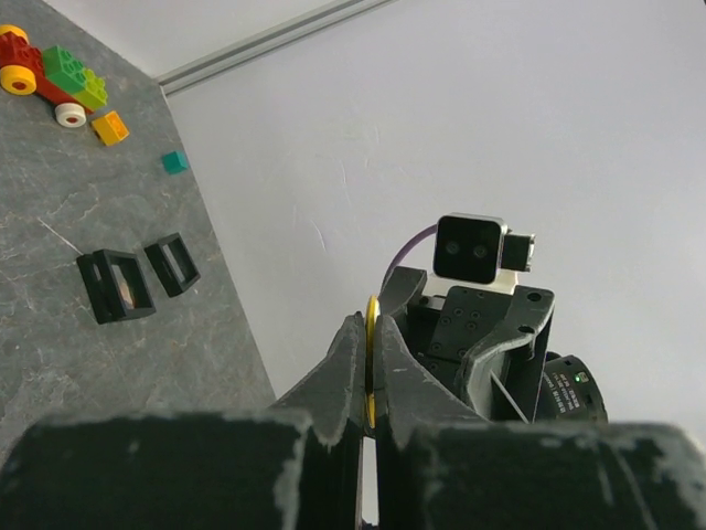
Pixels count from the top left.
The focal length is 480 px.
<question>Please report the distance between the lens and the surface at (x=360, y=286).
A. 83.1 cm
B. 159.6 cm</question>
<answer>A</answer>
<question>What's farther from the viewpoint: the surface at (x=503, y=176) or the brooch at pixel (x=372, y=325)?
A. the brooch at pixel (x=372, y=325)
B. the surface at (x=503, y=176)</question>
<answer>B</answer>
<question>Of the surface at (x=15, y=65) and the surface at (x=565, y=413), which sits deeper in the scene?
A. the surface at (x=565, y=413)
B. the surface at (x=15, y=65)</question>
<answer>B</answer>
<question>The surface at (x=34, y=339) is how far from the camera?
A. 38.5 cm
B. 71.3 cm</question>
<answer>A</answer>
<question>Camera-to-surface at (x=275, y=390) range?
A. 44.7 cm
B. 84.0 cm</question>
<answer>B</answer>
